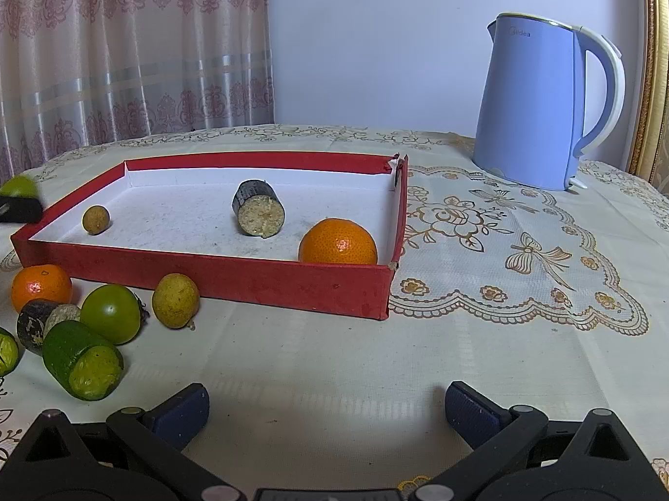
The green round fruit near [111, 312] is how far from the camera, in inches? 6.6 inches
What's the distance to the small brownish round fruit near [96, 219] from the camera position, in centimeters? 27.3 centimeters
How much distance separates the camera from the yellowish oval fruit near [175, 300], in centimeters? 18.1 centimeters
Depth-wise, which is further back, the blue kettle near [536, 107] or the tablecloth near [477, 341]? the blue kettle
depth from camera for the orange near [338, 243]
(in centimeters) 18.9 centimeters
